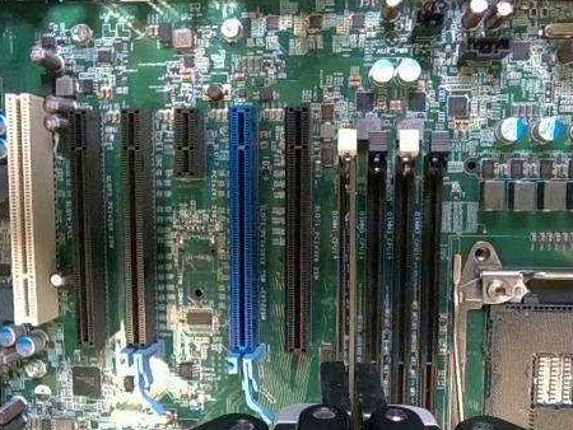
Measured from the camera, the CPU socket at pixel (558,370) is 0.178m away.
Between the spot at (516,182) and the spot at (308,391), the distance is 0.110m.
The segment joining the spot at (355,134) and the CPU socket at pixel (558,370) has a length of 0.115m.
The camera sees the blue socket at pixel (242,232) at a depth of 0.184m.
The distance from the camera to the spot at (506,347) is 0.180m.
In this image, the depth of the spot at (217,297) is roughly 0.194m.
